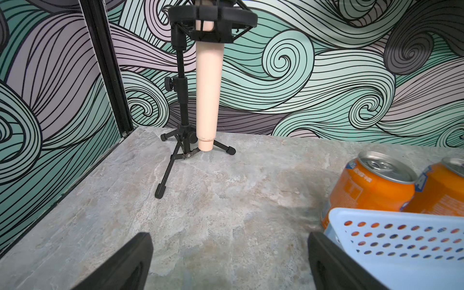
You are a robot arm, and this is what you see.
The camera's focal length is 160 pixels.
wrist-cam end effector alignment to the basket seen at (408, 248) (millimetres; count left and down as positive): -211, 96
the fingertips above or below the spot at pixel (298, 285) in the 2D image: above
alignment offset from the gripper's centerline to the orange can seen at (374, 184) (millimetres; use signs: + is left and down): -157, 24
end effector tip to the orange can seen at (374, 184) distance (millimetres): 177
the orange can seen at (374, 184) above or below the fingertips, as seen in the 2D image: above
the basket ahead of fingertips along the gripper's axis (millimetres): 57
